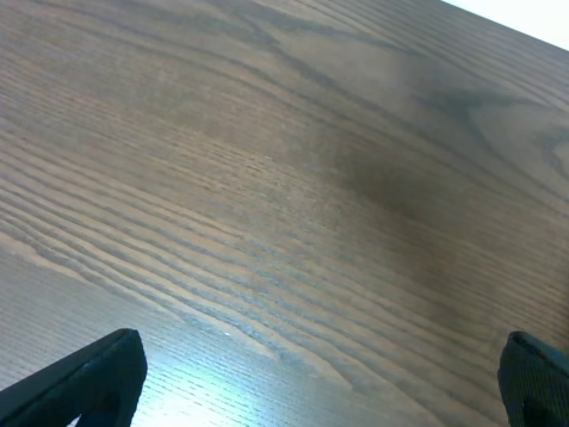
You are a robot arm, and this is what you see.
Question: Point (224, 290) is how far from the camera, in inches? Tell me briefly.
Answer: The distance between the lens and point (224, 290) is 12.0 in.

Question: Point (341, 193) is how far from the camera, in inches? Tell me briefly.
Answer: The distance between the lens and point (341, 193) is 12.6 in.

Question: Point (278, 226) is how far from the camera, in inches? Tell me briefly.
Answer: The distance between the lens and point (278, 226) is 12.4 in.

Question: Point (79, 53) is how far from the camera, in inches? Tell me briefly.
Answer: The distance between the lens and point (79, 53) is 13.7 in.

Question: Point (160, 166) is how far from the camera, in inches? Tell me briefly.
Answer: The distance between the lens and point (160, 166) is 12.9 in.

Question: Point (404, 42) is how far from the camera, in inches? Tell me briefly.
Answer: The distance between the lens and point (404, 42) is 13.7 in.

